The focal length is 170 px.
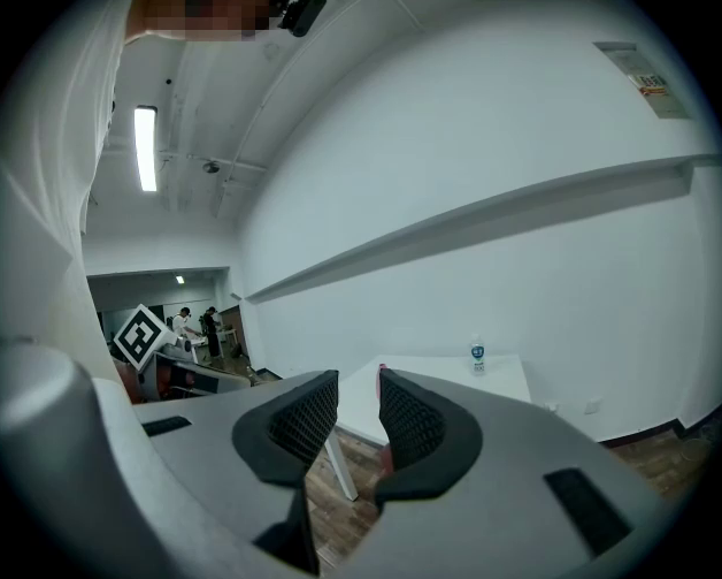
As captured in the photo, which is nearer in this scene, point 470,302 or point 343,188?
point 470,302

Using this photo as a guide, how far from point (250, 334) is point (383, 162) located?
3.564 metres

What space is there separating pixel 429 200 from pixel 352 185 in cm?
55.3

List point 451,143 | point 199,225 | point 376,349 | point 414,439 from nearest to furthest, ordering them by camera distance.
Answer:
point 414,439
point 451,143
point 376,349
point 199,225

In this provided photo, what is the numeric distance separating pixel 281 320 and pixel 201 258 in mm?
2088

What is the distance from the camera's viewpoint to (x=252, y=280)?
2551 millimetres

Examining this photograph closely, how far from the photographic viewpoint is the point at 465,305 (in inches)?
32.83

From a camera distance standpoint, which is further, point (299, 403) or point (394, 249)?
point (394, 249)

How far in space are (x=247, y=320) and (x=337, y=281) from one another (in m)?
2.683

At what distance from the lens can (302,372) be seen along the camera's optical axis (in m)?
2.011

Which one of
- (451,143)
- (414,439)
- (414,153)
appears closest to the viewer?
(414,439)

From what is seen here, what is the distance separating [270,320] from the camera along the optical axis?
2538mm

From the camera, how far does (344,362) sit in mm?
1486

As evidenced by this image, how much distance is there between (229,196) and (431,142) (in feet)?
10.668

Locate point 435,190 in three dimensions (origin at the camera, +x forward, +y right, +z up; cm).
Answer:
(73.1, 35.6, 47.0)

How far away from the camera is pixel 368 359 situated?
1300mm

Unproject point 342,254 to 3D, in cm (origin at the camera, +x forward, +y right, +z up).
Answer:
(121.3, -13.4, 24.5)

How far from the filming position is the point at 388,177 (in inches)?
34.66

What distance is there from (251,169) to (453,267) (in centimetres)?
283.3

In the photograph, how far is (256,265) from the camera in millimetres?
2330

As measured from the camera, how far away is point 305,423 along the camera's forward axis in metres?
0.071

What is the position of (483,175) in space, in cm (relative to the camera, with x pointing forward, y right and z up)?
(58.1, 52.9, 48.5)
